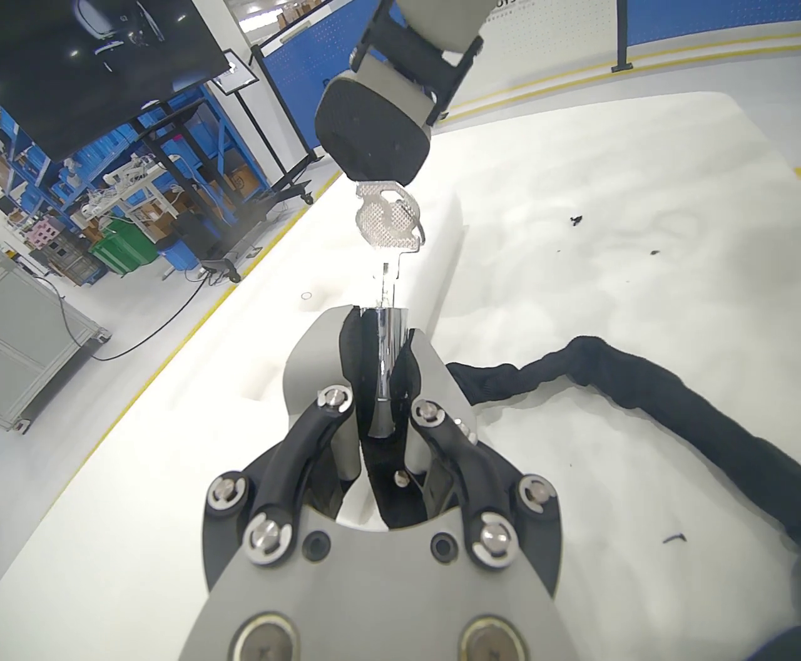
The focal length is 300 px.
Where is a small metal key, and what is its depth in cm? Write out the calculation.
Pixel: (388, 226)
Edges: (371, 245), (424, 235)
Apparent size = sqrt((424 - 371)^2 + (245 - 235)^2) = 54 px
Actual size: about 2.1 cm
Distance = focal length * actual size / apparent size = 300 * 2.1 / 54 = 11.7 cm
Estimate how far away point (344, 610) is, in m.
0.05
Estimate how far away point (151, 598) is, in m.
0.18
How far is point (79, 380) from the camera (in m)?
2.10
